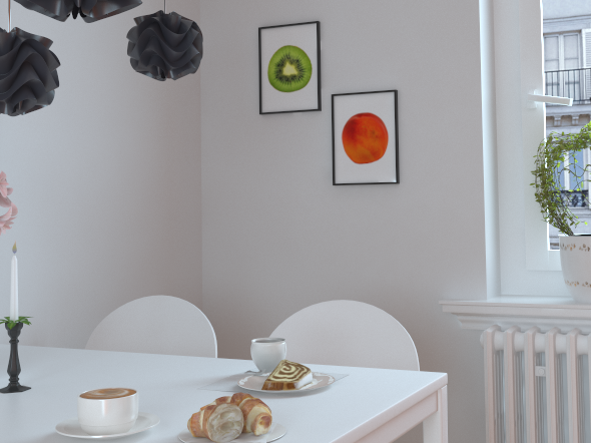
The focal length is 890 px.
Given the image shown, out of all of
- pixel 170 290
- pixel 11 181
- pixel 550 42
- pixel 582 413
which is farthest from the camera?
pixel 170 290

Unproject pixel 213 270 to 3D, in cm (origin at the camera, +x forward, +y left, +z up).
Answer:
(337, 30, -18)

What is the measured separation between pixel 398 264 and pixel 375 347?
74 centimetres

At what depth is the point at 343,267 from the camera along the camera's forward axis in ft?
10.3

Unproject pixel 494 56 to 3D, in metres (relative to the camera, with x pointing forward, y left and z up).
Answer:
(3.03, -0.69, 0.57)

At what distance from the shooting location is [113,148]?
2.94 m

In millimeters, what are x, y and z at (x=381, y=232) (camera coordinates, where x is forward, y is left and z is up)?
(3058, -296, -36)

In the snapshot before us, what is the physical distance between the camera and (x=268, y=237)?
326 cm

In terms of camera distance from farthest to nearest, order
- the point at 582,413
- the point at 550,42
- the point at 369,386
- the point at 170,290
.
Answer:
1. the point at 170,290
2. the point at 550,42
3. the point at 582,413
4. the point at 369,386

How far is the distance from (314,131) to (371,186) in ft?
0.97

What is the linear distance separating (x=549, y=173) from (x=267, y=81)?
108cm

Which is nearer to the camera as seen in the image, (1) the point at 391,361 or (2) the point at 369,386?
(2) the point at 369,386

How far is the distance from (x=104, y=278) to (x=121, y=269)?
0.29ft

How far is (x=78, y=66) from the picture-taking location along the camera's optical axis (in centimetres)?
278

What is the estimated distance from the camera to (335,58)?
3.12 meters

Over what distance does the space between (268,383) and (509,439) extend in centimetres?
127

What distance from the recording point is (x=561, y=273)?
2955 millimetres

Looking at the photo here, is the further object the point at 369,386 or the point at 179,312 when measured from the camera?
the point at 179,312

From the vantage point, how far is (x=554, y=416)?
267cm

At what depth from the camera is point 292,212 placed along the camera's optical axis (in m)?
3.21

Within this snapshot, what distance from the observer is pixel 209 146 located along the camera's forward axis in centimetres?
337

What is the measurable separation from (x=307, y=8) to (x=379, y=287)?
1.03 m

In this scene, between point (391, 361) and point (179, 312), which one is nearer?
point (391, 361)
